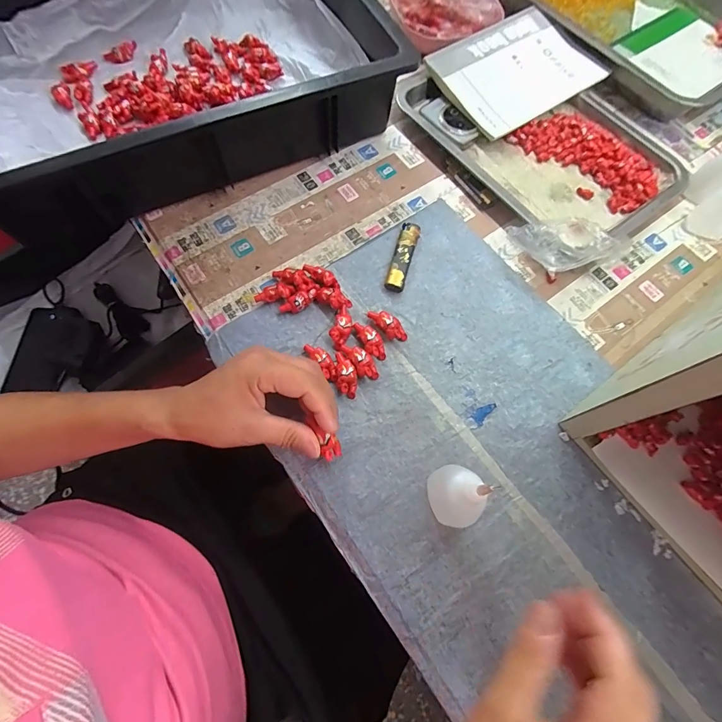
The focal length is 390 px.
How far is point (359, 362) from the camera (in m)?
0.35
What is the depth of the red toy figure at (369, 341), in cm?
36.9
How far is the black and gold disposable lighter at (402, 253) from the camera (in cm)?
40.7
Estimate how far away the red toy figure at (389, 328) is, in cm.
37.6
